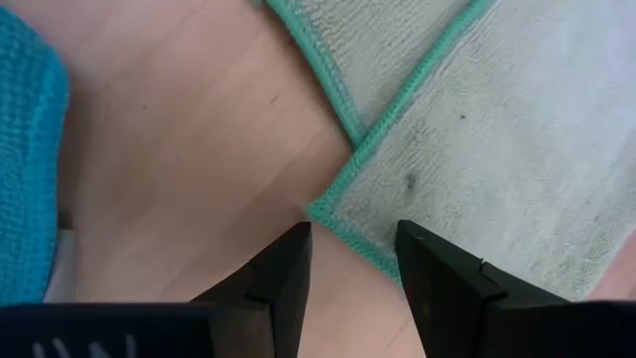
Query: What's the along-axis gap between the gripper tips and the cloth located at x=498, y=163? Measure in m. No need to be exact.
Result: 0.04m.
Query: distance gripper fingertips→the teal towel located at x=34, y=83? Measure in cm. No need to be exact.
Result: 9cm.
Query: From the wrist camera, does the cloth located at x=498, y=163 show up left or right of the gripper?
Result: Right.
